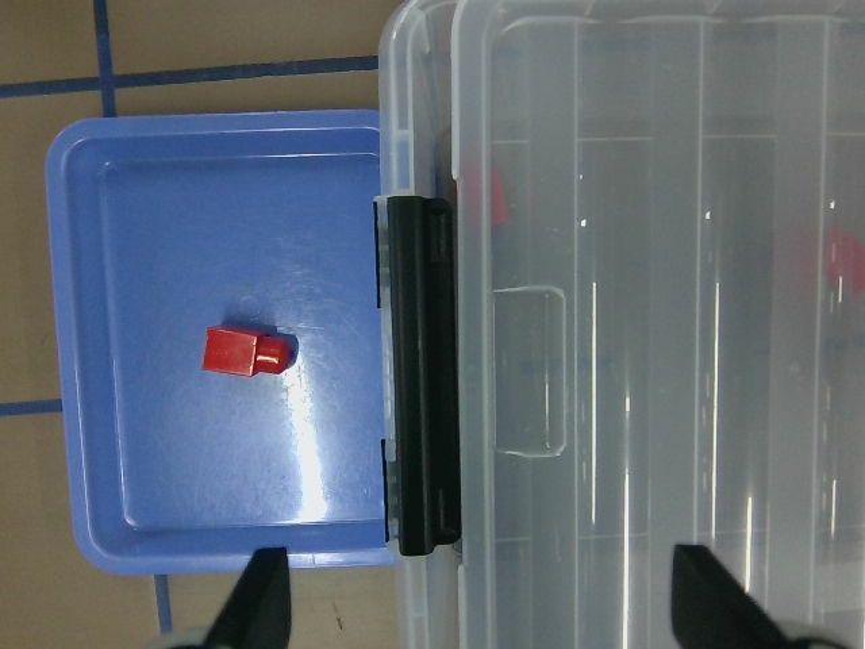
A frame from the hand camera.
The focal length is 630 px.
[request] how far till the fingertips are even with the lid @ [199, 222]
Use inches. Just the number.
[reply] 12.8
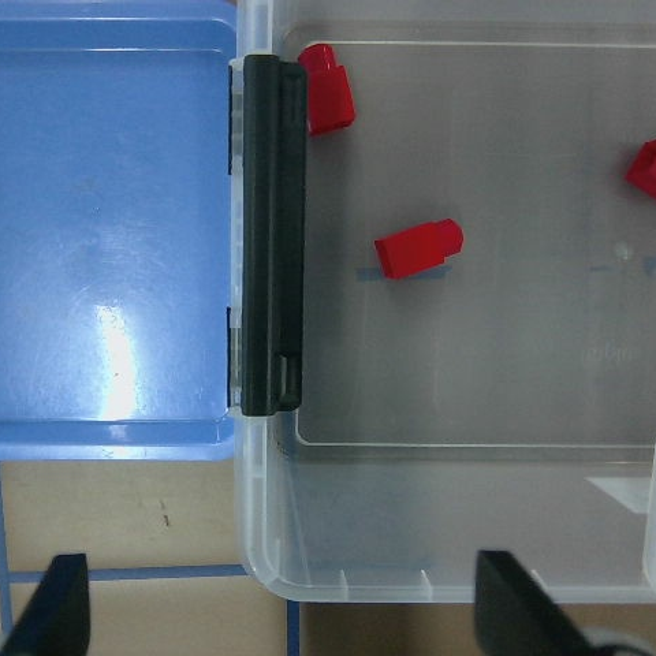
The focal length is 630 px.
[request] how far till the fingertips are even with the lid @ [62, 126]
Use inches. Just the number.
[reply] 13.3
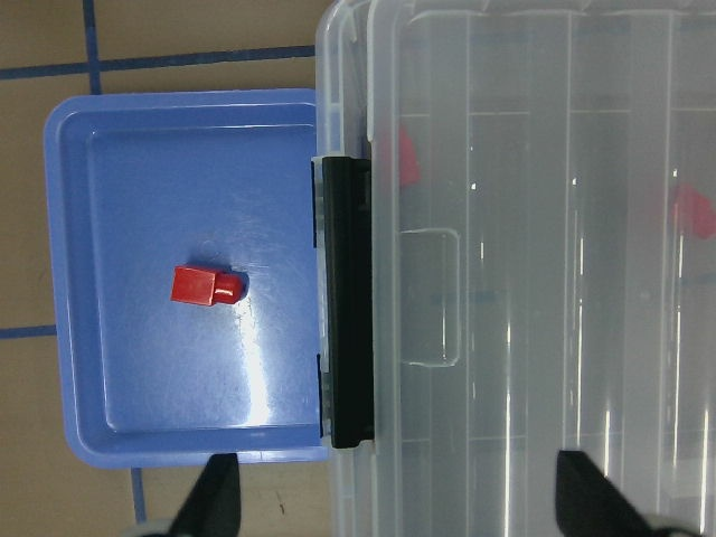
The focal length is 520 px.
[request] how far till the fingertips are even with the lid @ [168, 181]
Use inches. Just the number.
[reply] 13.1
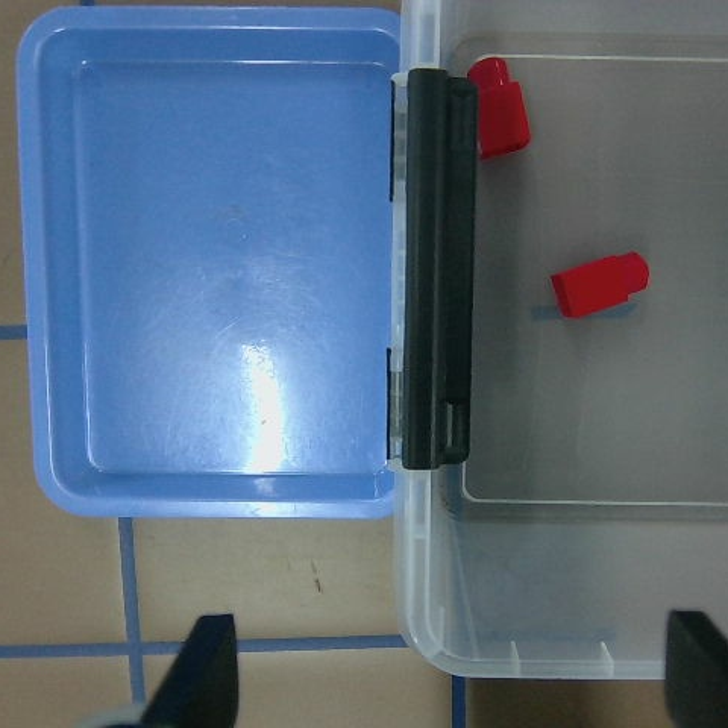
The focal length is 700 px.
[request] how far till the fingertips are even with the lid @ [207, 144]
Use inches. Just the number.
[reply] 13.3
